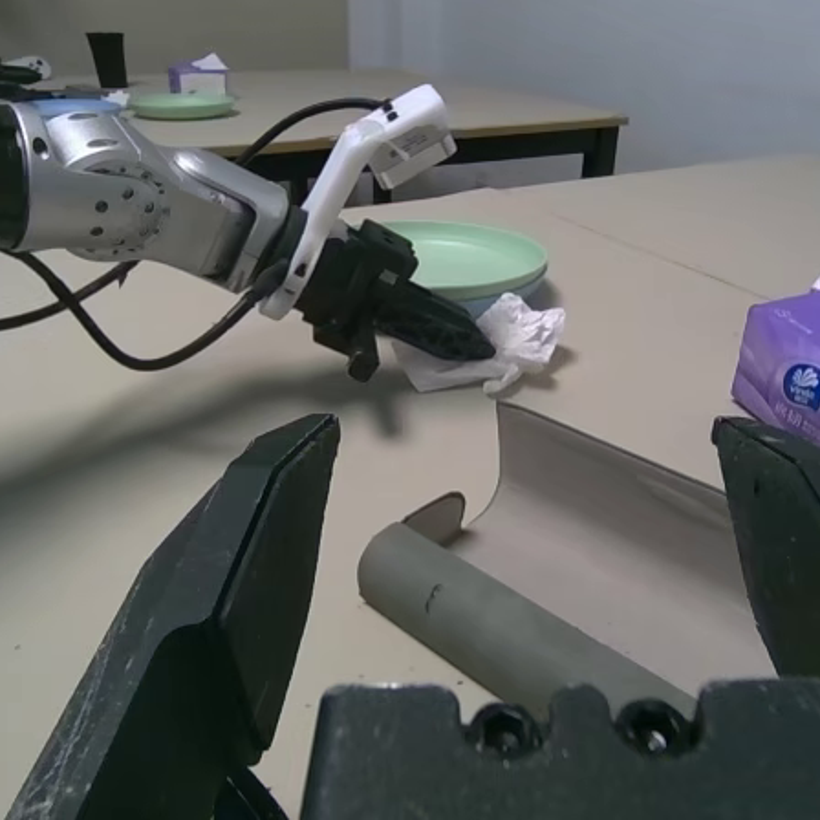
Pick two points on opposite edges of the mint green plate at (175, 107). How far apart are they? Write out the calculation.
Real size ≈ 19.4 cm
Edges: (129, 107), (233, 107)
Apparent size = 233 - 129 = 104 px
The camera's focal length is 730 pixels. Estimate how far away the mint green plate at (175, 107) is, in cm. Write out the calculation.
Depth = focal length × real size / apparent size = 730 × 19.4 / 104 = 136.2 cm
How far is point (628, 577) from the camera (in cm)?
28.0
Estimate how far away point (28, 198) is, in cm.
27.6
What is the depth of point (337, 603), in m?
0.263
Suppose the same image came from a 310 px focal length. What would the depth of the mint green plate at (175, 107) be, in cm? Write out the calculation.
Depth = focal length × real size / apparent size = 310 × 19.4 / 104 = 57.8 cm
